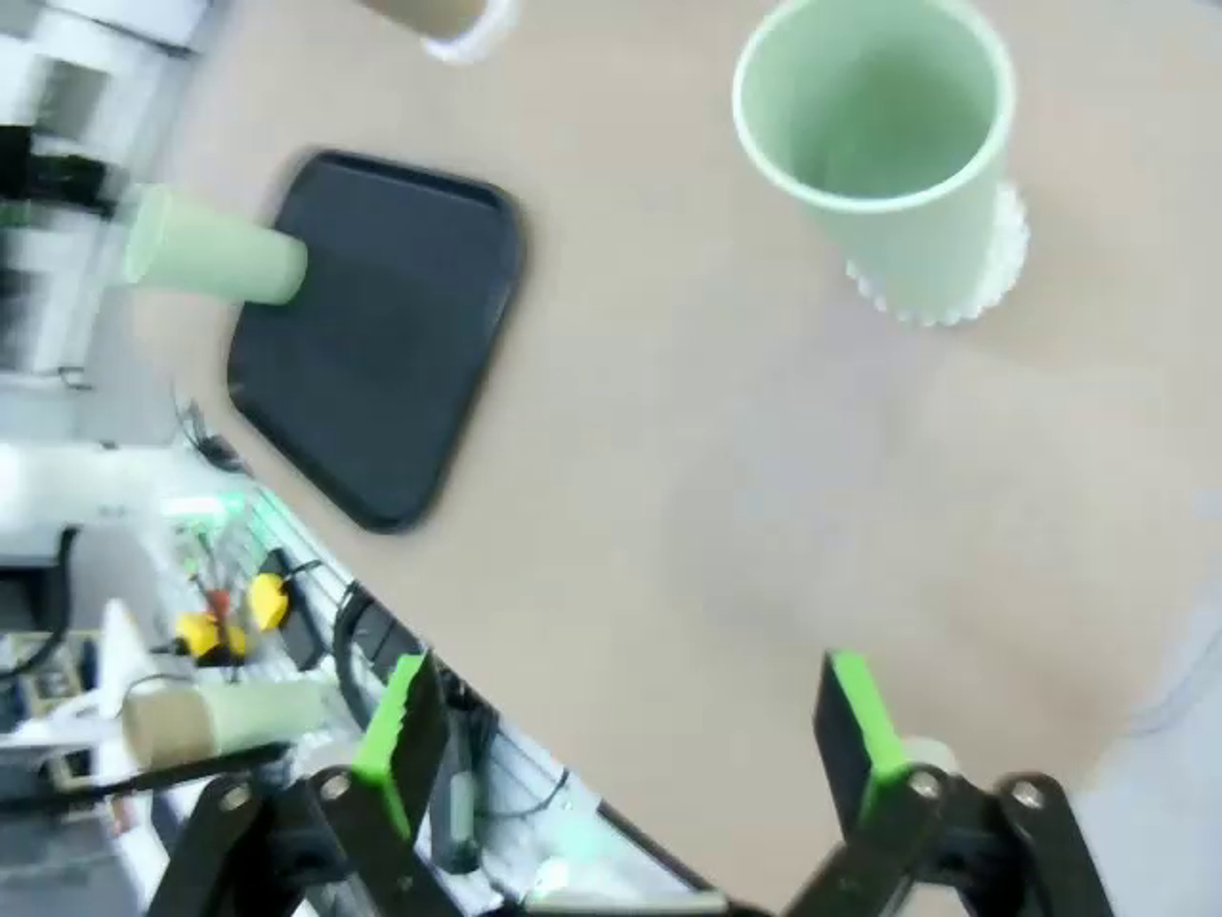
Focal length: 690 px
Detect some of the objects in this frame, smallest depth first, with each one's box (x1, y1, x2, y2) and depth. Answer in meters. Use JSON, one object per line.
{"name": "light green cup", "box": [733, 0, 1016, 325], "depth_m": 0.243}
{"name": "white scalloped coaster", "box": [846, 181, 1029, 327], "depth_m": 0.287}
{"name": "light green cup", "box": [122, 185, 307, 304], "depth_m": 0.447}
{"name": "black tray", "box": [227, 151, 523, 531], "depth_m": 0.507}
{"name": "brown cup", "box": [120, 690, 214, 772], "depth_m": 0.558}
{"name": "yellow plastic tool", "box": [246, 573, 290, 632], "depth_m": 0.762}

